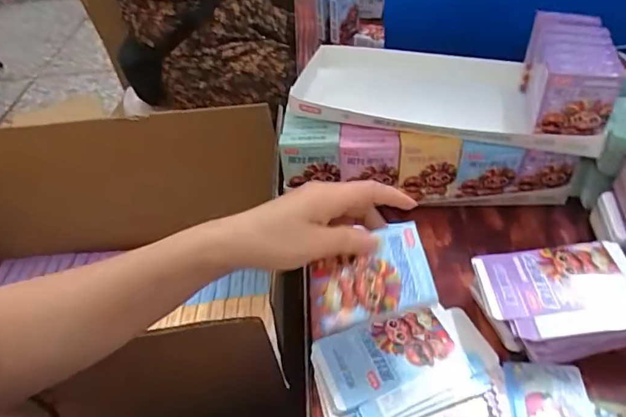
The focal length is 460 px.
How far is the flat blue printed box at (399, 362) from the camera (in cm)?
40.9
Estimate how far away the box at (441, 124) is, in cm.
56.6
